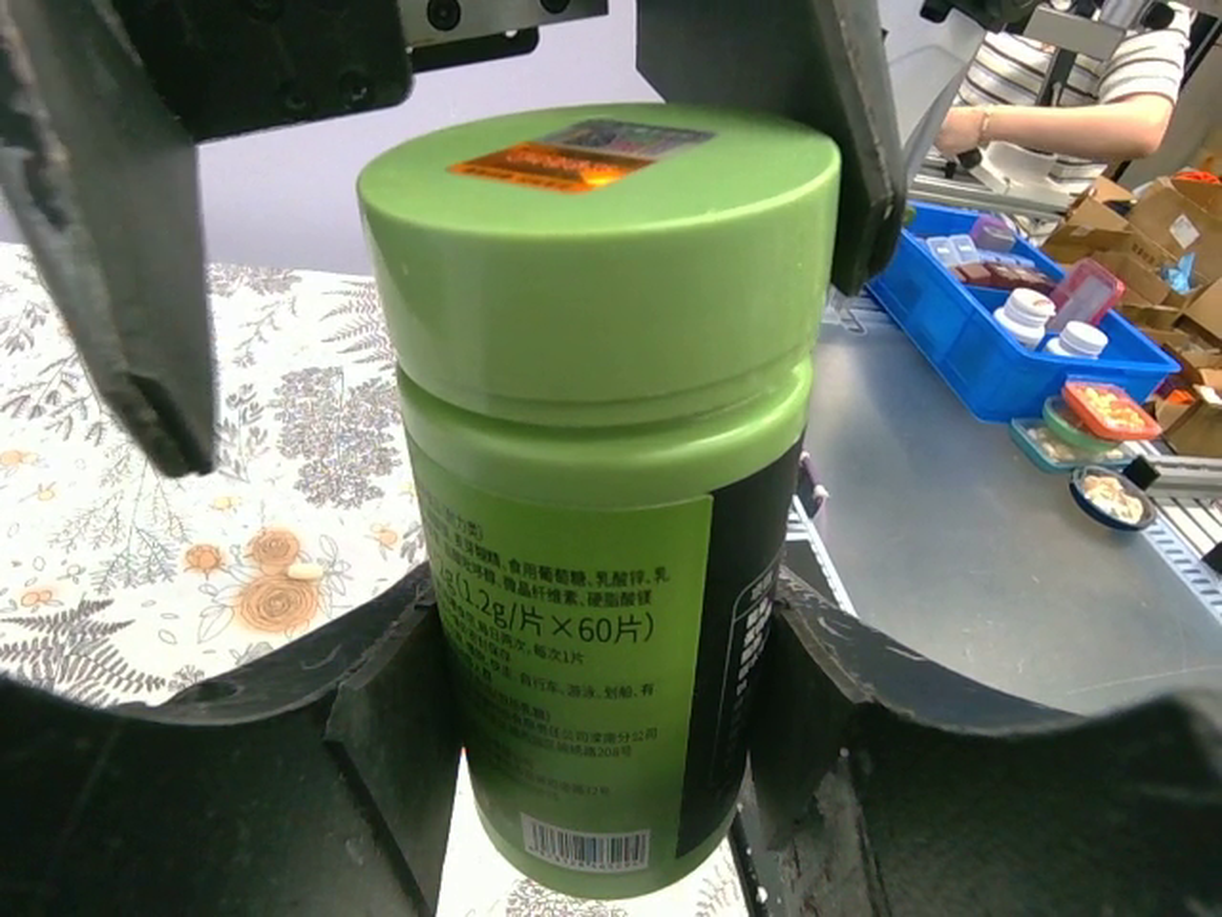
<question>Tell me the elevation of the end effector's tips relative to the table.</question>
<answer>26.8 cm</answer>
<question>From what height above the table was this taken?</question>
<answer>38.1 cm</answer>
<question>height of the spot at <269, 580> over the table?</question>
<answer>0.0 cm</answer>
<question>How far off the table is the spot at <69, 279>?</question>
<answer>34.2 cm</answer>
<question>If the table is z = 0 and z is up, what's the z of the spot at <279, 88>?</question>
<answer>33.5 cm</answer>
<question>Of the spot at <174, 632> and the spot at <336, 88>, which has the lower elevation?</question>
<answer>the spot at <174, 632></answer>
